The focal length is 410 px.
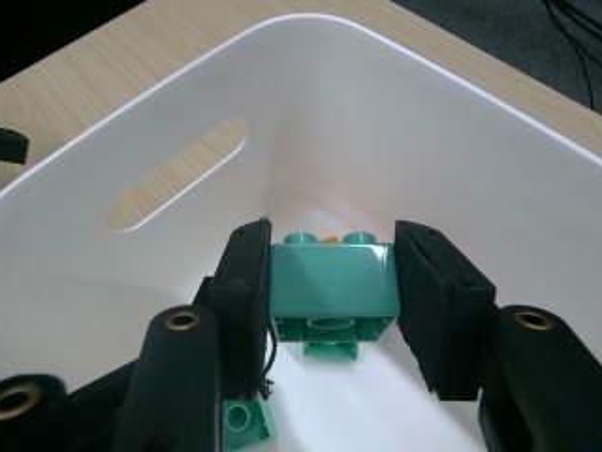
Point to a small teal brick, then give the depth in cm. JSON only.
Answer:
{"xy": [245, 422], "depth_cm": 21.7}

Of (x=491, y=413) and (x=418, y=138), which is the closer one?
(x=491, y=413)

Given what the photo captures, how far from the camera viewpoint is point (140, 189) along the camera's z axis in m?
0.32

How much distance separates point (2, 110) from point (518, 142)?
1.388 ft

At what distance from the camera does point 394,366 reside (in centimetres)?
24.4

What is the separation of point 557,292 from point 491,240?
0.04 m

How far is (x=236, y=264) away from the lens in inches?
3.17

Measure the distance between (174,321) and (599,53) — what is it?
5.271 feet

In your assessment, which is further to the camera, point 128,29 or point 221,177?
point 128,29

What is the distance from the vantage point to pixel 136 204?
0.31 m

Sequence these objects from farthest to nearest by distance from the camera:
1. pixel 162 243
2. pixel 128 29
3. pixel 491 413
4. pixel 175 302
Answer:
pixel 128 29 → pixel 175 302 → pixel 162 243 → pixel 491 413

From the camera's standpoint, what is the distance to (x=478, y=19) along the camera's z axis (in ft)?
4.44

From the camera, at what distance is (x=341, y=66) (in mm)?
193

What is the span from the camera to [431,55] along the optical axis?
0.37 meters

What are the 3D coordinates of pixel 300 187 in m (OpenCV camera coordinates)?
(-0.001, -0.026, 0.276)

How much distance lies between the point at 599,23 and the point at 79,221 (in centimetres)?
168.7

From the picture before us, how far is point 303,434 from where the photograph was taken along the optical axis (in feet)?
0.76

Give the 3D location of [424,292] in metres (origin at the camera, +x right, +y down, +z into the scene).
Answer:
(0.025, 0.013, 0.082)
